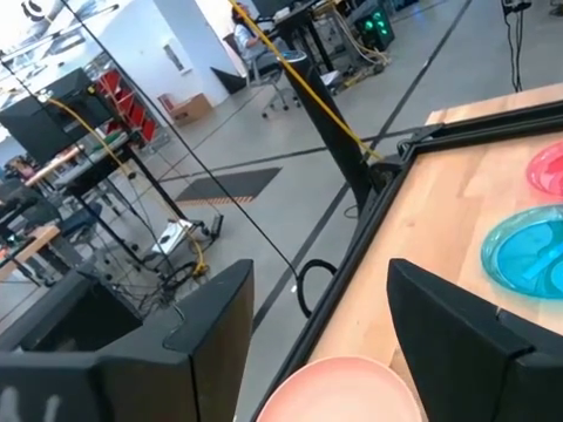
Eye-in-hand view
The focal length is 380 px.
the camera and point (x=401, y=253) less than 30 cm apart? no
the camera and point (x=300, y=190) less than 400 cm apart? yes
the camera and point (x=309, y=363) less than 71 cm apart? yes
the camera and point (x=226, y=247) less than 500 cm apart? yes
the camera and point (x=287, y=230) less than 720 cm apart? yes
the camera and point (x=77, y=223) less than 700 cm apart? yes
